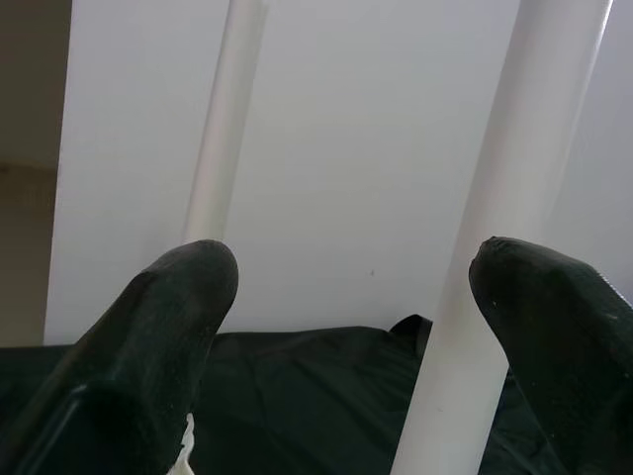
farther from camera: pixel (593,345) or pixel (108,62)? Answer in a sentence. Pixel (108,62) is deeper.
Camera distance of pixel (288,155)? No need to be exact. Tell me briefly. Maybe 20 inches.
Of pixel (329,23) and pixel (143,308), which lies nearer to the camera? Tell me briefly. Pixel (143,308).
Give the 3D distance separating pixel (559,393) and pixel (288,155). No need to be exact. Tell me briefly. Roughly 18 inches in a straight line.
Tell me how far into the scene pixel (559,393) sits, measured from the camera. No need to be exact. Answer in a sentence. I'd estimate 3 inches.
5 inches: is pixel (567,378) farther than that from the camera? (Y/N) N
